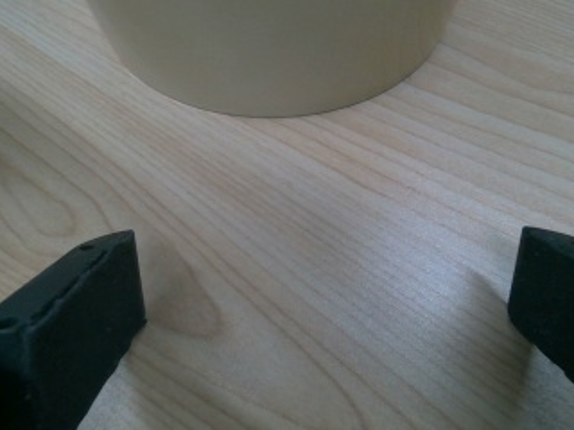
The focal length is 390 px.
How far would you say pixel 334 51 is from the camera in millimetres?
105

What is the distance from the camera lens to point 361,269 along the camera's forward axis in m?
0.102

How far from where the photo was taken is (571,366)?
0.227ft

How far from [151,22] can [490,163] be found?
0.341 feet

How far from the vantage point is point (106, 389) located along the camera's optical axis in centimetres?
8.8

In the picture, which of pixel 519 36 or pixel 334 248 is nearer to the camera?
pixel 334 248

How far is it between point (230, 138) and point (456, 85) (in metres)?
0.078

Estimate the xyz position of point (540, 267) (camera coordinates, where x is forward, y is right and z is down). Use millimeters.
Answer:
(75, 50, 10)

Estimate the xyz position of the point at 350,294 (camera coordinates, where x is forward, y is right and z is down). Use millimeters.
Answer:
(99, 16, 20)

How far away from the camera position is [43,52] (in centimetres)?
14.0

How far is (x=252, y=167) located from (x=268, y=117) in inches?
0.76

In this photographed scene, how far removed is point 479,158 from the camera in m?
0.117

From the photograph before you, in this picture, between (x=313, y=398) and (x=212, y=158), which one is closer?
(x=313, y=398)

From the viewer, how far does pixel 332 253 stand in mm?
104

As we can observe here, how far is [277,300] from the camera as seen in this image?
9.8 cm

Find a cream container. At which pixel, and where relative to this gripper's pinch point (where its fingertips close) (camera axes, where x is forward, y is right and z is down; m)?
[271,54], offset (-0.009, -0.014, -0.049)

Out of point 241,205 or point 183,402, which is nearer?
point 183,402

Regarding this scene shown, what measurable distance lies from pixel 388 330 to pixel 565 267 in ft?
0.133
